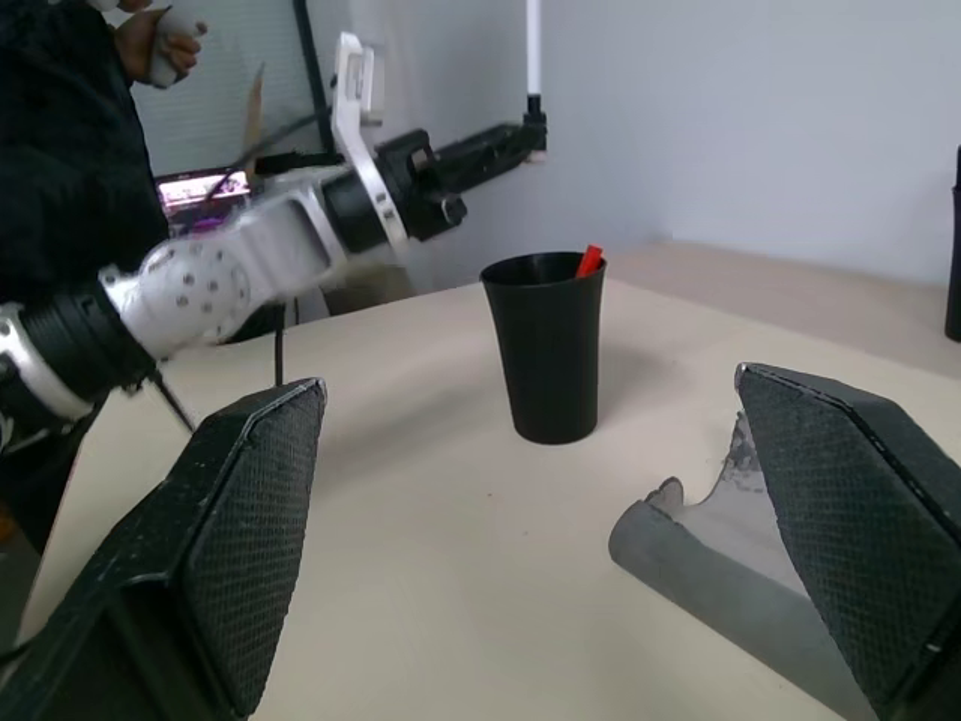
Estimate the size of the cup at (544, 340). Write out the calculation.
Physical size ≈ 13.2 cm
Opposite edges: (544, 254), (544, 443)
Size in pixels = 443 − 254 = 189 px
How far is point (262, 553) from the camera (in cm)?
7.1
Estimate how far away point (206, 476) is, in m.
0.07
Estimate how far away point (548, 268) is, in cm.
41.8
